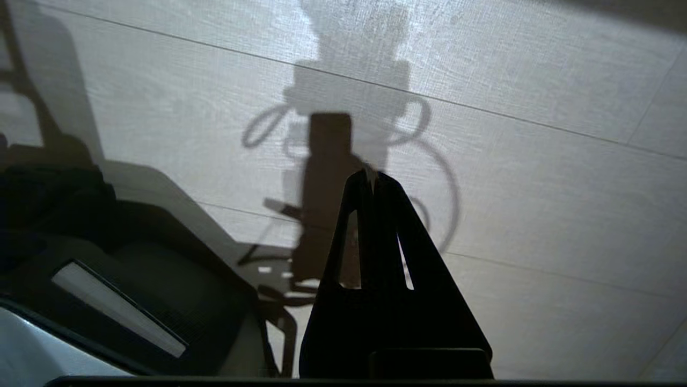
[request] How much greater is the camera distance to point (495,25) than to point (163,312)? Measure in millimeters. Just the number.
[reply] 65
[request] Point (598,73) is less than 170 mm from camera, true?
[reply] no
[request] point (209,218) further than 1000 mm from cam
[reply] no
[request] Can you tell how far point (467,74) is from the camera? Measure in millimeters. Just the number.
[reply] 388
